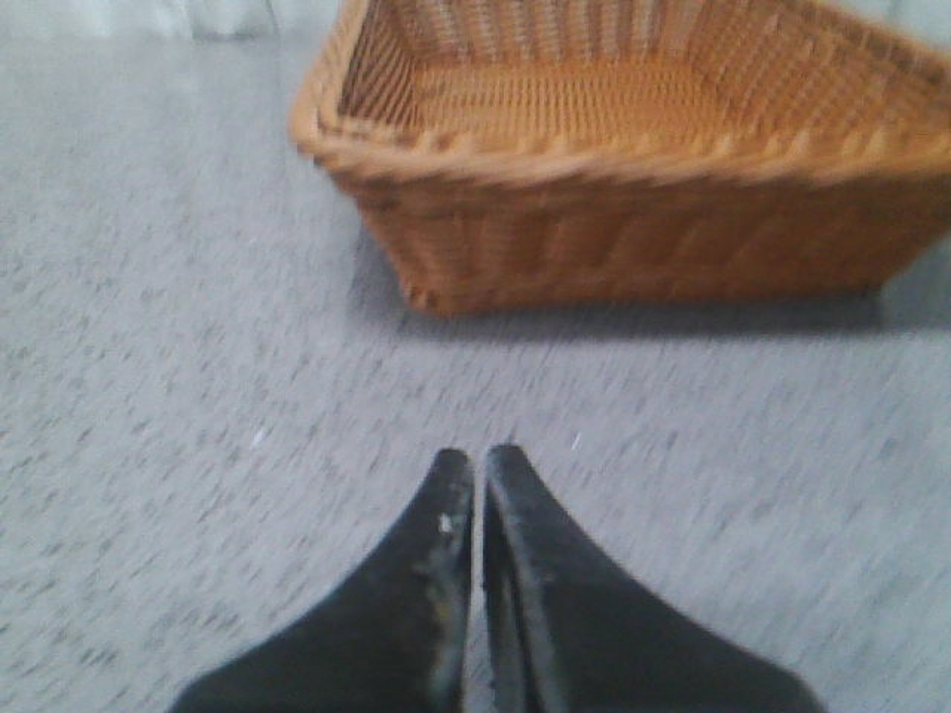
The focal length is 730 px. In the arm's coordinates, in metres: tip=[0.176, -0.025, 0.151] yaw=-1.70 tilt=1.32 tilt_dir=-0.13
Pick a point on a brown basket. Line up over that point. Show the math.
Brown basket: at (537, 152)
Spot straight below the gripper: (459, 691)
Gap right in the picture: about 0.014 m
Gap up in the picture: about 0.106 m
Picture right, in the arm's axes = (cos(yaw), sin(yaw)) = (cos(-1.70), sin(-1.70)) = (-0.129, -0.992)
Picture up, in the arm's axes = (-sin(yaw), cos(yaw)) = (0.992, -0.129)
Move = gap right * picture right + gap up * picture up = 0.014 * (-0.129, -0.992) + 0.106 * (0.992, -0.129) = (0.103, -0.028) m
Goal = tip + move = (0.176, -0.025) + (0.103, -0.028) = (0.279, -0.053) m
Distance to move = sqrt(0.103^2 + (-0.028)^2) = 0.107 m
Lined up before moving (within 0.02 m)? 0.107 >= 0.02, so no
